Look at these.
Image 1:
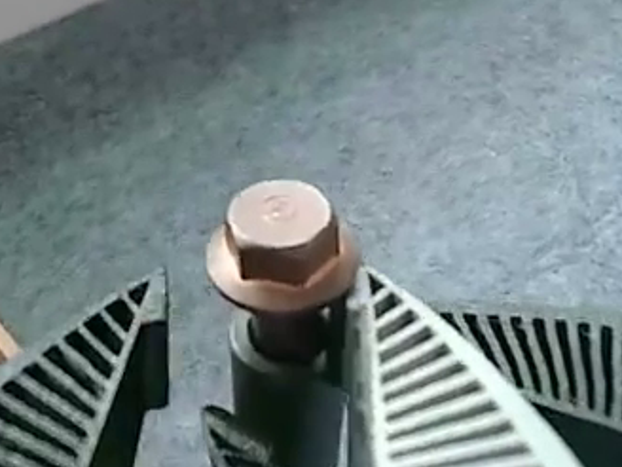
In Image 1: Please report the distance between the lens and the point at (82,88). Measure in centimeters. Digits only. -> 38
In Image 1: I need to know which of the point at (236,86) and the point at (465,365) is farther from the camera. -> point at (236,86)
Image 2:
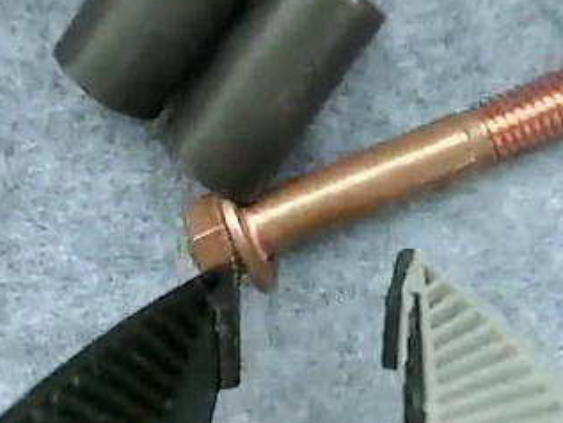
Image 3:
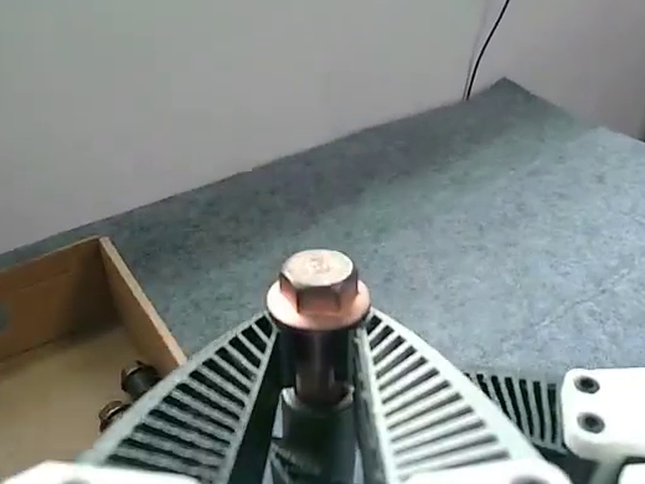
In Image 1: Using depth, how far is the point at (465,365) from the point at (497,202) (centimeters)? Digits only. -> 27
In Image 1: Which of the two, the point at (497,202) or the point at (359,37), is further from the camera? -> point at (359,37)
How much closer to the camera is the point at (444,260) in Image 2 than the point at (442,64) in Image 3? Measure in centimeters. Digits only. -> 52
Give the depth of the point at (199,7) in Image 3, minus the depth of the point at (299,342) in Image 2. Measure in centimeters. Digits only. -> 31
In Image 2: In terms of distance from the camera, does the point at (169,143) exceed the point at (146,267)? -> no
